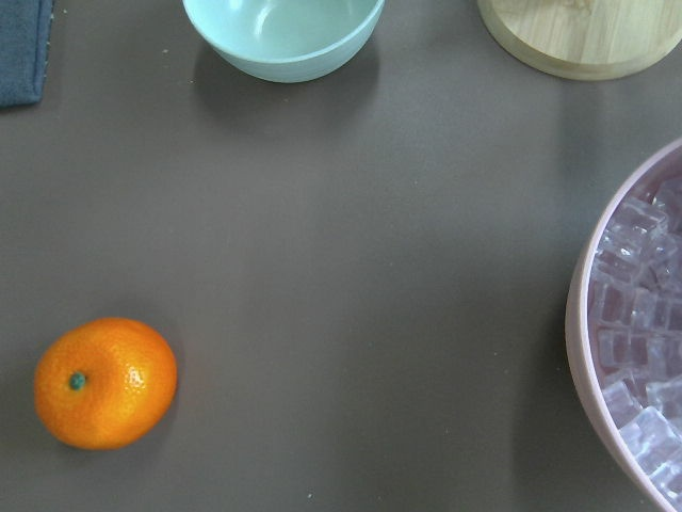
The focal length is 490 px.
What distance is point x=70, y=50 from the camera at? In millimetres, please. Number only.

382

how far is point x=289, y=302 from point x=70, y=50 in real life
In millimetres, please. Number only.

267

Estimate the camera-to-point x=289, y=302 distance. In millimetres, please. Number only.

317

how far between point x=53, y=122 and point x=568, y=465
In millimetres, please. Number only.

416

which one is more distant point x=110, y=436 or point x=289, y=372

point x=289, y=372

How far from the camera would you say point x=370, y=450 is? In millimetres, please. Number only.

290

